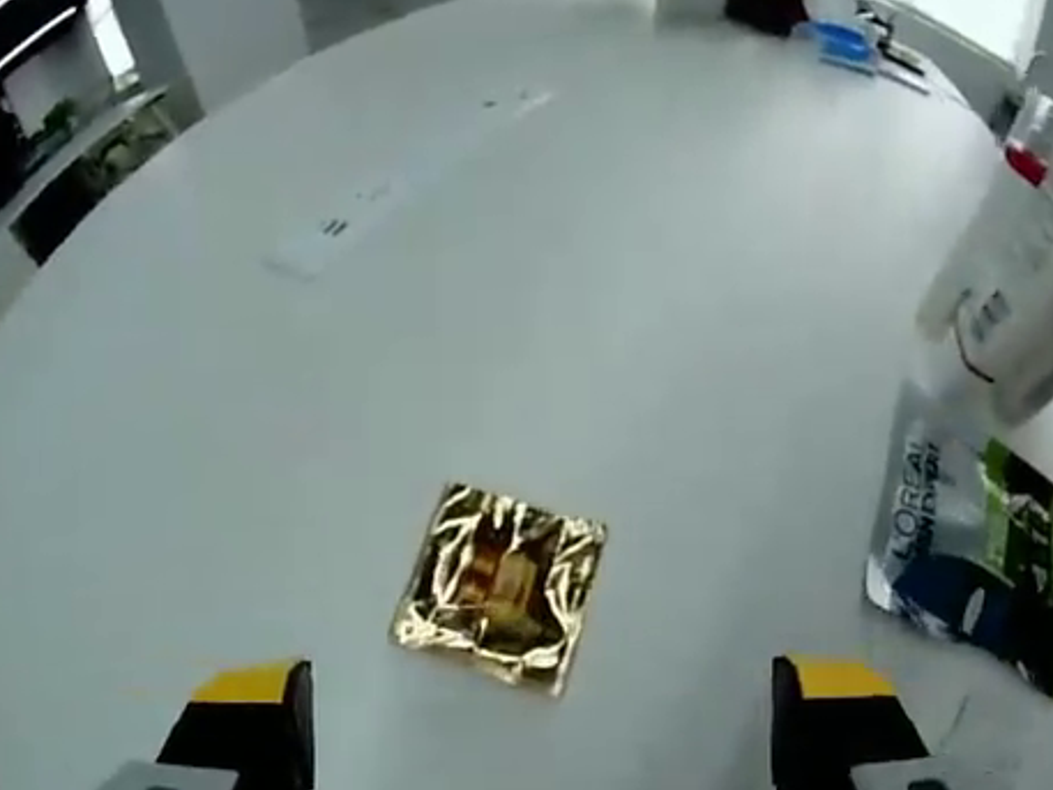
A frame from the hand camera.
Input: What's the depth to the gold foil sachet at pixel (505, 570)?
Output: 167 mm
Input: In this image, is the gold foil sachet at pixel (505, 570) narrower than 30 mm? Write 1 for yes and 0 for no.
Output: 0
